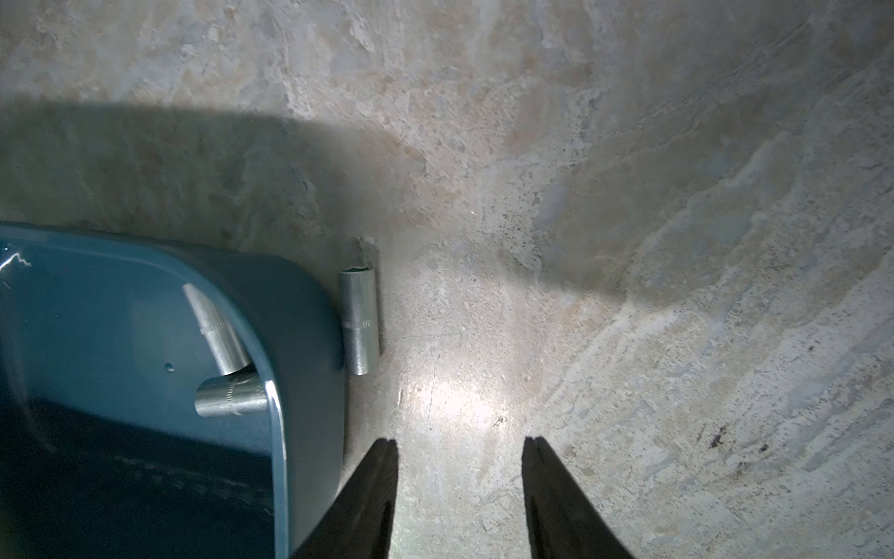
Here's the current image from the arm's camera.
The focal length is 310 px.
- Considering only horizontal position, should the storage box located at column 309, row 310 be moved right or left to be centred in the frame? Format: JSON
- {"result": "right"}
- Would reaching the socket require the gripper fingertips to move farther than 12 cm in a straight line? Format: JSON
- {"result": false}
